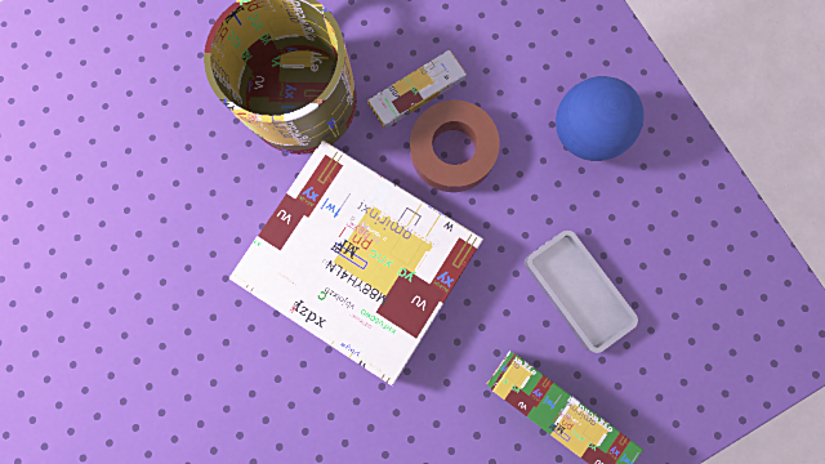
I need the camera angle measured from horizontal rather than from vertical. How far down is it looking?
82°.
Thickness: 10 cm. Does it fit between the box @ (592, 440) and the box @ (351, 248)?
No.
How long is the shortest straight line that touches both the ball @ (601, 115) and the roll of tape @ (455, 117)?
4 cm.
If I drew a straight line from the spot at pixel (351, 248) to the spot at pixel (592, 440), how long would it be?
20 cm.
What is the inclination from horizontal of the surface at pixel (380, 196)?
0°.
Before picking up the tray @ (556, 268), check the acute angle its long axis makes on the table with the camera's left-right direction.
55°.
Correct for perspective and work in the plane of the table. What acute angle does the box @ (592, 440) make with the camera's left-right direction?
37°.
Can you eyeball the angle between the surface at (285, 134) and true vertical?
1°.
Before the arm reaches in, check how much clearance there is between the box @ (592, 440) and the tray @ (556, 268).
3 cm.
